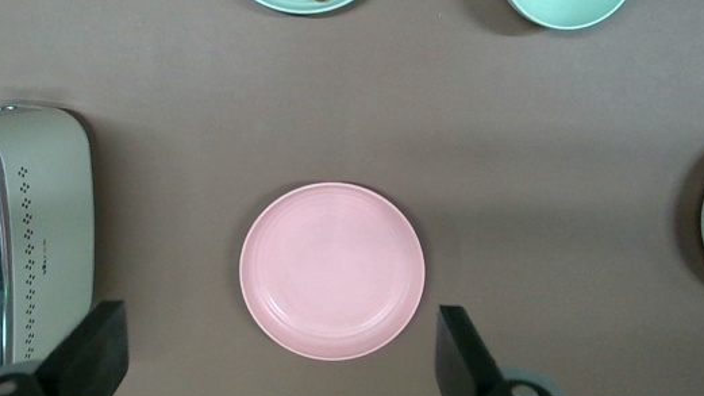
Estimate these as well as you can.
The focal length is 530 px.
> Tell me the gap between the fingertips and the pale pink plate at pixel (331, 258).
Around 0.423 meters.
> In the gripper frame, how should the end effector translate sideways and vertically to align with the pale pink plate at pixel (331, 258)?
Right 0.027 meters / down 0.110 meters.
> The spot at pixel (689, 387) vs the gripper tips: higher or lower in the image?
Lower.
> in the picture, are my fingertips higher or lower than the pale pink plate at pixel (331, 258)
Lower.
